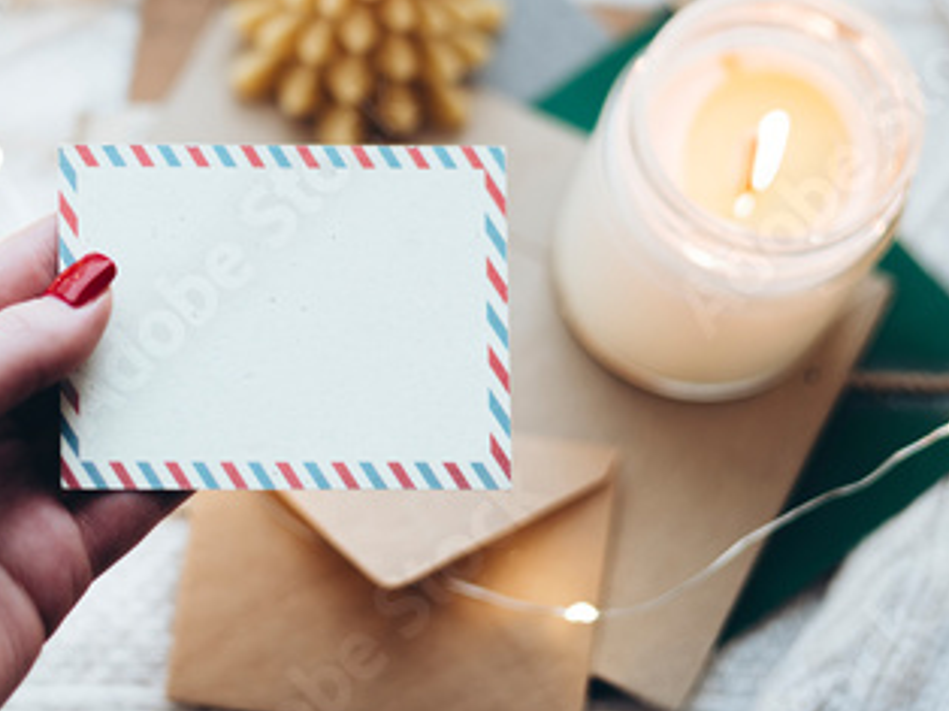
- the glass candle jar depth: 46 centimeters
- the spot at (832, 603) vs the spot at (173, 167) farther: the spot at (832, 603)
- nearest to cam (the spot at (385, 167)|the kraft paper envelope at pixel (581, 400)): the spot at (385, 167)
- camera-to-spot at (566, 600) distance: 49 centimeters
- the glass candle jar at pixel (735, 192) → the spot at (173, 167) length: 14 centimeters
